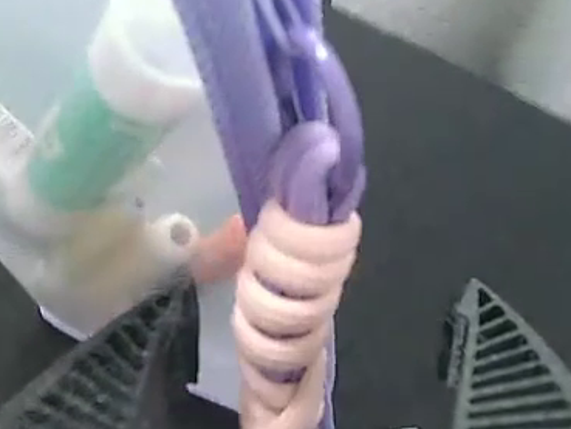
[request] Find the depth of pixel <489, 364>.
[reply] 0.106 meters or so.
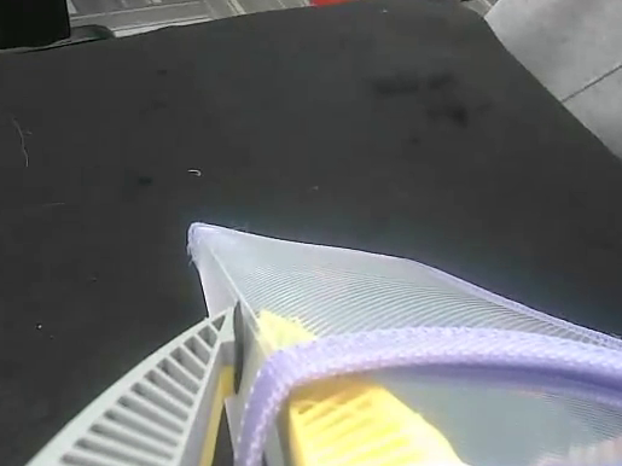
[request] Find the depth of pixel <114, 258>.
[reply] 0.338 meters or so.
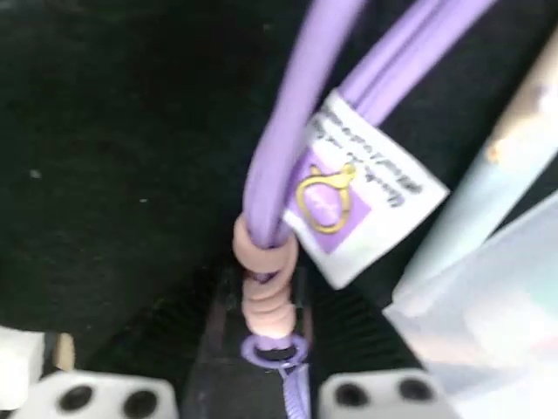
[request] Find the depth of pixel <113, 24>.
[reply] 0.079 meters or so.
